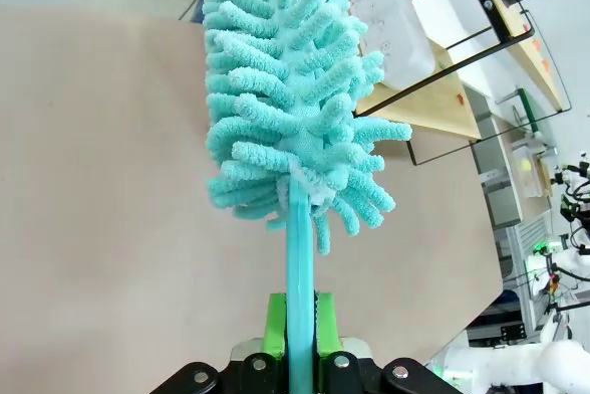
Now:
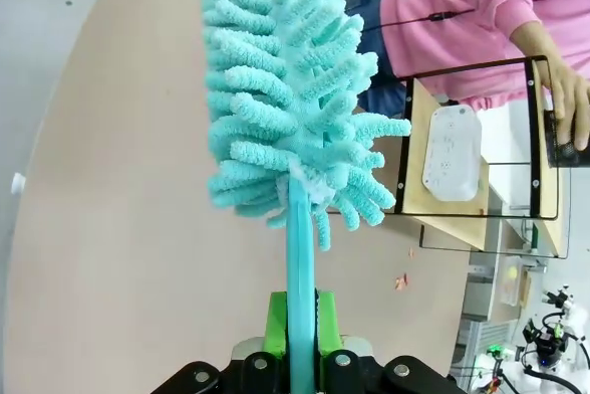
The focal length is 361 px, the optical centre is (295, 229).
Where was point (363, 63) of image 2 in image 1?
moved
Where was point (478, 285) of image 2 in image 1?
[498, 192]
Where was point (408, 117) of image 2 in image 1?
hidden
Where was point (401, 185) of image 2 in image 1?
hidden
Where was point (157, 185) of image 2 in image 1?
[69, 203]
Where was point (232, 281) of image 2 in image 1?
[200, 276]
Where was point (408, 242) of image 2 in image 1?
[400, 164]
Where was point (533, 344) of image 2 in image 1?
[576, 221]
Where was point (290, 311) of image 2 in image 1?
moved
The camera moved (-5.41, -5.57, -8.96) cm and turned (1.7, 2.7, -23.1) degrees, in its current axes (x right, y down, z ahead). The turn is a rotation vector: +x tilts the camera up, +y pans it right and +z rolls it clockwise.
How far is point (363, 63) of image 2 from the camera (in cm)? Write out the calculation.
In image 1: it moved, so can't triangulate
Depth by eye ≈ 13.0 cm
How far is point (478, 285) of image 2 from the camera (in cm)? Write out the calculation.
In image 1: (498, 192)
Lens distortion: too large to triangulate
Depth by eye ≈ 217.0 cm
